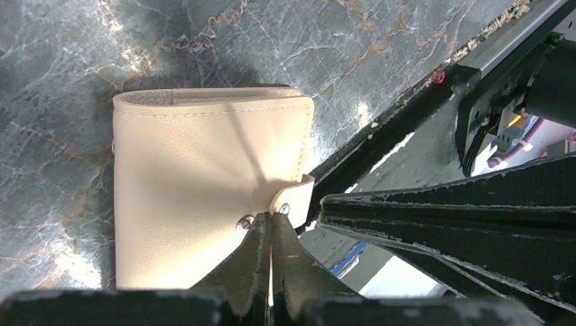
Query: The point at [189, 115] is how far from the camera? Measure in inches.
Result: 5
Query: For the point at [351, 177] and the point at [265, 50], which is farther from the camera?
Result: point at [351, 177]
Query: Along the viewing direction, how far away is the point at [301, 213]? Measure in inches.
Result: 6
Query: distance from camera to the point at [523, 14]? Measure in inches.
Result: 12
